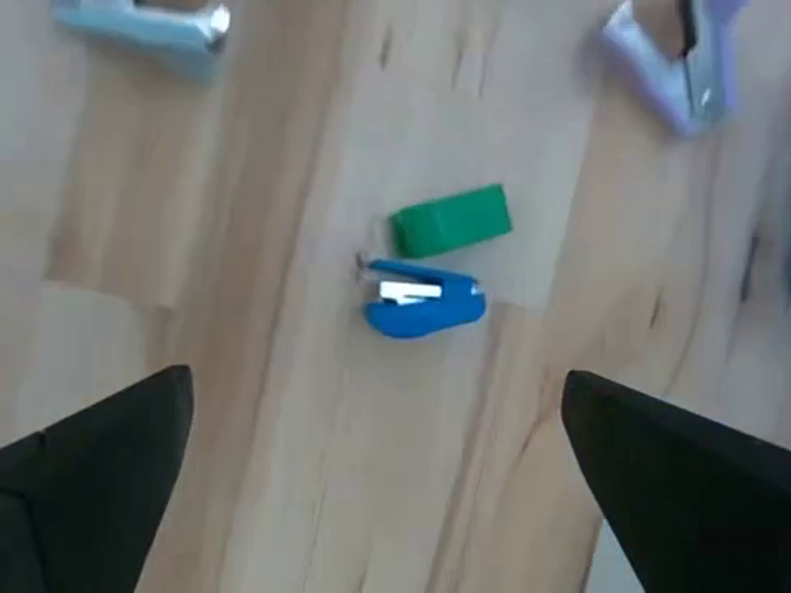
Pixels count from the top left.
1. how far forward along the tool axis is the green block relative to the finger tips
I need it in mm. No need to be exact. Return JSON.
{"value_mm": 76}
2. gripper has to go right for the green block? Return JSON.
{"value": true}
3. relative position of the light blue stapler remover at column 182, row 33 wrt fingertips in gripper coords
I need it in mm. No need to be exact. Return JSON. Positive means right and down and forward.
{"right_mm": -53, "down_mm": -74, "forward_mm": 73}
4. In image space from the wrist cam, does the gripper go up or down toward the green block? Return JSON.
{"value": "up"}
